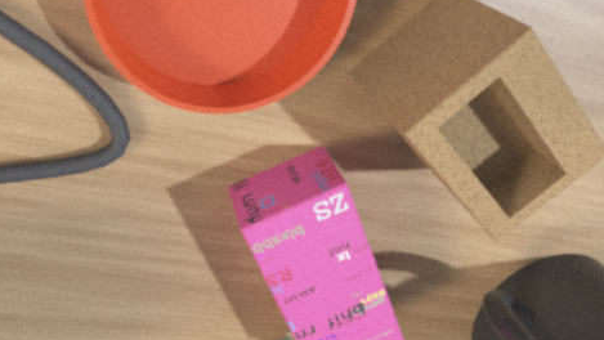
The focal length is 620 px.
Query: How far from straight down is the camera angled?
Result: 34 deg
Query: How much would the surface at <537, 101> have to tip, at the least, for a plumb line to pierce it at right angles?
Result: 0 deg
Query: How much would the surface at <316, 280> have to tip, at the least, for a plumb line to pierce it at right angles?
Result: 0 deg
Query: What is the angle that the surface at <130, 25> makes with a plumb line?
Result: 90 deg
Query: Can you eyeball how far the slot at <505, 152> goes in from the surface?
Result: 0.019 metres
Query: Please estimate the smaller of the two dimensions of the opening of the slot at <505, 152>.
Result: 0.024 metres
